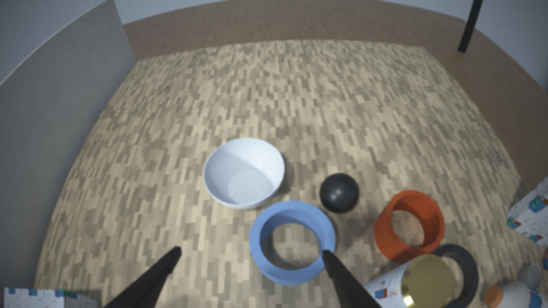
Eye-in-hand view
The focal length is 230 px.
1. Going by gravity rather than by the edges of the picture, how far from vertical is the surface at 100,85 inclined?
about 0°
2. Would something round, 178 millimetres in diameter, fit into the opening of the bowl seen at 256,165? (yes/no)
no
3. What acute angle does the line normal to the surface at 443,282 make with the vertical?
about 0°
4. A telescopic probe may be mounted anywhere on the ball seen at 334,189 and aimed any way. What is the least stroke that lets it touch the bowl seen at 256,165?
about 53 millimetres
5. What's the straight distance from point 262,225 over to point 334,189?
about 100 millimetres
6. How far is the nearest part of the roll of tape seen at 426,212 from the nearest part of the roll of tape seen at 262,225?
about 67 millimetres
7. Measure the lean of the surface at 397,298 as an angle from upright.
about 0°
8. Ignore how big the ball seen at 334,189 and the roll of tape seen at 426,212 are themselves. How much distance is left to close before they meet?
about 38 millimetres
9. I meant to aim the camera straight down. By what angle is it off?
about 39°
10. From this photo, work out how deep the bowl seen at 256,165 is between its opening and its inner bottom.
about 48 millimetres
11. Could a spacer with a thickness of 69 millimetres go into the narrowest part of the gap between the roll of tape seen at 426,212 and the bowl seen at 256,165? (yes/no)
yes
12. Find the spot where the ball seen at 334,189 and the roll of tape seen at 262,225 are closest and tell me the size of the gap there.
about 18 millimetres
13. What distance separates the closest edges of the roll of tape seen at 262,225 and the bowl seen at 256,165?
about 10 millimetres
